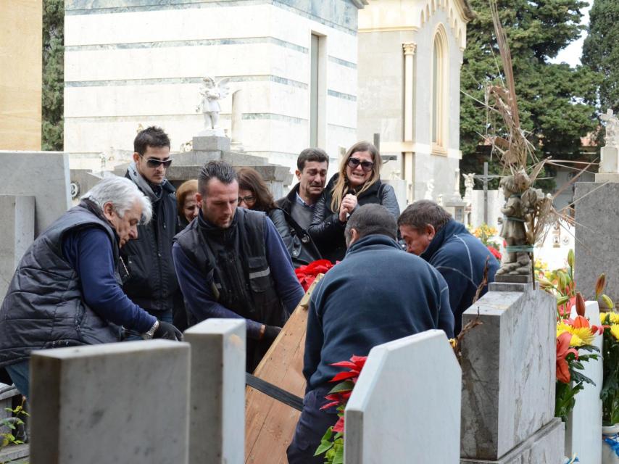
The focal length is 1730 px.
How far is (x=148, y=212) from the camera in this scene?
8381 millimetres

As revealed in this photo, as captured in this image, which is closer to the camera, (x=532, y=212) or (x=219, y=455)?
(x=219, y=455)

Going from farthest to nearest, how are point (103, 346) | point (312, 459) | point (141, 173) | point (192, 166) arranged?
point (192, 166)
point (141, 173)
point (312, 459)
point (103, 346)

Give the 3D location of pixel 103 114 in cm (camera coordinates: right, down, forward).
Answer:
(-374, -212, 3129)

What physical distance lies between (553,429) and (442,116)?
49779 mm

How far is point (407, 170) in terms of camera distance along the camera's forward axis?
5442 centimetres

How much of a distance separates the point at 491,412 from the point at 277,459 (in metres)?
1.05

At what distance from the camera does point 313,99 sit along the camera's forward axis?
32.0 metres

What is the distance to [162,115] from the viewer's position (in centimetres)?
3066

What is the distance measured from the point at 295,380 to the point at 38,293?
144cm

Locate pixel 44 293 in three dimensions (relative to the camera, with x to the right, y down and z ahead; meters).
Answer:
(-1.20, 0.28, 7.80)

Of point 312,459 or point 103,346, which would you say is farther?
point 312,459

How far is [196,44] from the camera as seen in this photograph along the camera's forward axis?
30.2m

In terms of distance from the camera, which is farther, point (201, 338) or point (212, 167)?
point (212, 167)

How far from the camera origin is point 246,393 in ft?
27.3

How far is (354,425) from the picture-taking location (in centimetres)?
496

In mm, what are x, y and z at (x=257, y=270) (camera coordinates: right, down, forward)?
(-270, 198, 8998)

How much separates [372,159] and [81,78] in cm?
2099

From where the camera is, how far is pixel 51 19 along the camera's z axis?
6252 centimetres

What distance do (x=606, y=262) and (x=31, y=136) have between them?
569cm

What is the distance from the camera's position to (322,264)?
33.5 feet

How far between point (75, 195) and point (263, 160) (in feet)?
11.2

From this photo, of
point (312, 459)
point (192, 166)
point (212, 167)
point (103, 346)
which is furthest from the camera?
point (192, 166)
